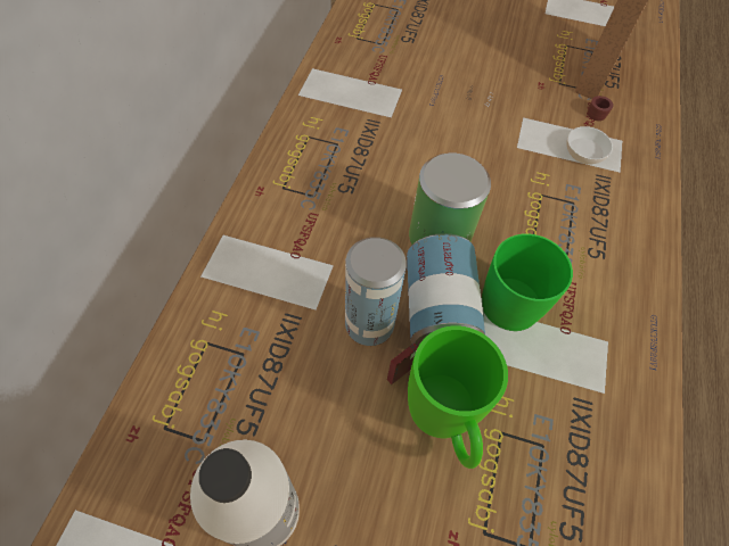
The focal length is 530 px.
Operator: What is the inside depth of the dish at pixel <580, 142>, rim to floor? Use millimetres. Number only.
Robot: 15
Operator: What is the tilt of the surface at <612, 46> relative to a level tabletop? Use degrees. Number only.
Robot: 90
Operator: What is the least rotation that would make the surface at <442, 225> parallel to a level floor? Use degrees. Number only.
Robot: 90
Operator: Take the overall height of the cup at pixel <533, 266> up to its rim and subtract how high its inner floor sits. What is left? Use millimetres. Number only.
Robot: 79
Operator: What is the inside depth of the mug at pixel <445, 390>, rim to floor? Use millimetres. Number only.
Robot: 98
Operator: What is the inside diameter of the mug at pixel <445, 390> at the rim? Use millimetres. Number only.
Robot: 72
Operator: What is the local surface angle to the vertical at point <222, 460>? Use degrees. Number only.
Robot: 90
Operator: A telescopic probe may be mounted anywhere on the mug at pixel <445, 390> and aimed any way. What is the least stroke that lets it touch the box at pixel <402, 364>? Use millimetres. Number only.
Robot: 9
